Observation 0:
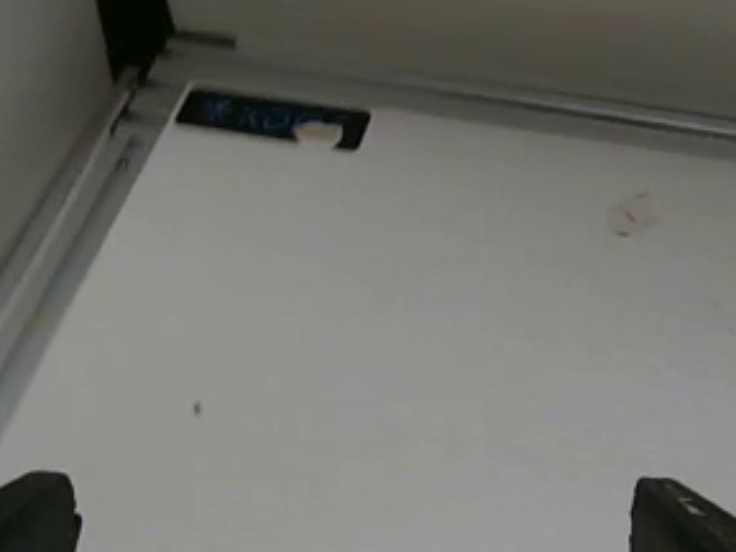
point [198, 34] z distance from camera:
65.3 cm.
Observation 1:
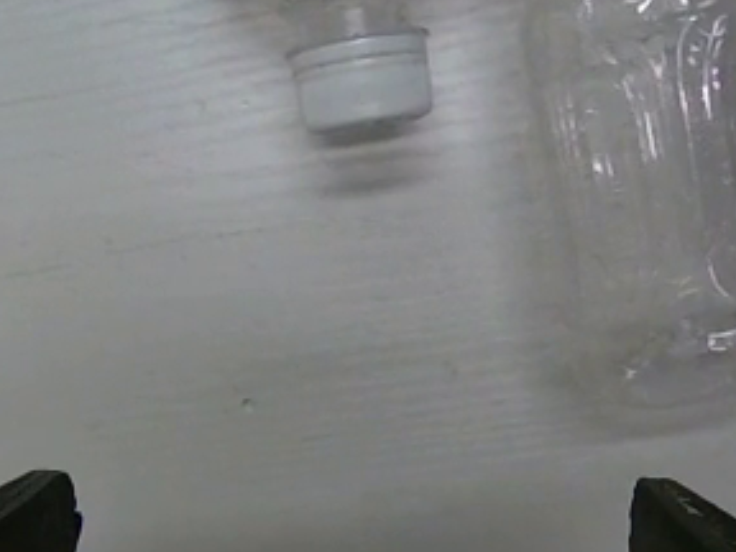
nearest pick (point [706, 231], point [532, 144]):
Point [706, 231].
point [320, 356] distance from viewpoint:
26.8 cm.
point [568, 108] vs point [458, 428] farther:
Point [458, 428].
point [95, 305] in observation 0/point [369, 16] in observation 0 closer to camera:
Point [95, 305] in observation 0.
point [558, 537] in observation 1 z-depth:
27.1 cm.
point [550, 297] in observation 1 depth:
26.7 cm.
